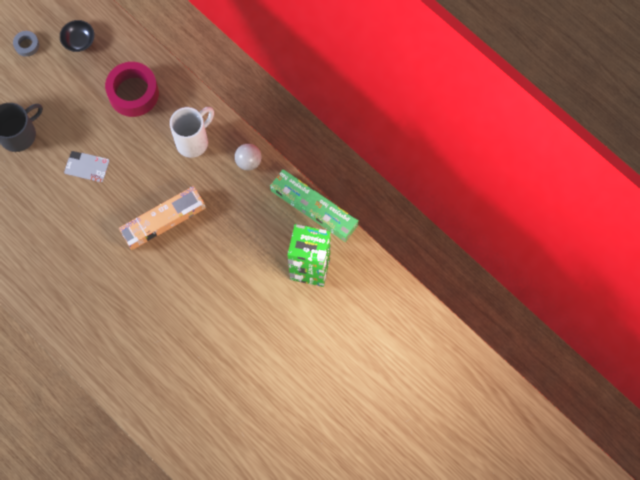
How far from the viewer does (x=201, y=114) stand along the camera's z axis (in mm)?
2675

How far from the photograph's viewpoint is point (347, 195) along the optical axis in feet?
11.132

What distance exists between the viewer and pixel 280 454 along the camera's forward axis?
256.4 cm

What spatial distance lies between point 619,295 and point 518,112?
1.795 ft

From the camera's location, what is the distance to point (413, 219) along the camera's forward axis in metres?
3.373

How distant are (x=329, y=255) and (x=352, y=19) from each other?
20.34 inches

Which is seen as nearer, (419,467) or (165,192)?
(419,467)

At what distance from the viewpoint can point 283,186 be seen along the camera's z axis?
269.0 cm

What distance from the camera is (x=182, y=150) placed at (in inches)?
107.13

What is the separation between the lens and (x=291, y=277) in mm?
2645

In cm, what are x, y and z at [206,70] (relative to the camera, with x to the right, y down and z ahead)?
(-31.2, -46.6, 350.1)

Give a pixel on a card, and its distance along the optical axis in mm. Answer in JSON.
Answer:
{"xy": [86, 166], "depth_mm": 2745}

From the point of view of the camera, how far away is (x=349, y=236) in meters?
2.690

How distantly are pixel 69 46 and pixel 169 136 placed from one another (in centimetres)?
31.1

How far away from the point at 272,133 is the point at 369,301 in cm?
92.3

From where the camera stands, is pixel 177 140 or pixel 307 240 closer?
pixel 307 240

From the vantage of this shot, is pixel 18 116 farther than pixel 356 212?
No

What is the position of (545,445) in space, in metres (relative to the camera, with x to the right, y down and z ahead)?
(0.455, 0.414, 2.566)
